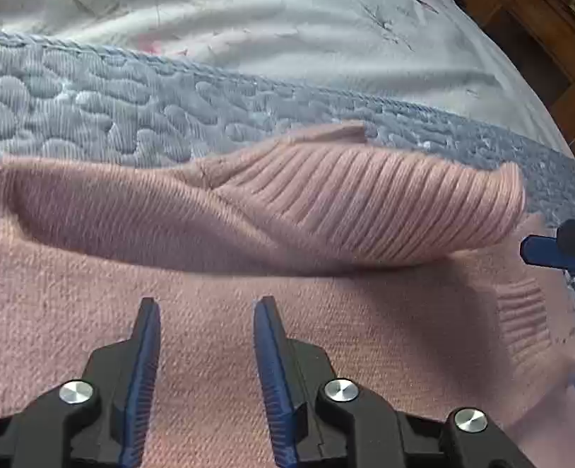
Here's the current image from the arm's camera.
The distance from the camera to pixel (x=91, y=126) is 20.2 centimeters.
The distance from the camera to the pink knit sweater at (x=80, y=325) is 13.6 centimeters.
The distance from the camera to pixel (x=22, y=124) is 17.8 centimeters.
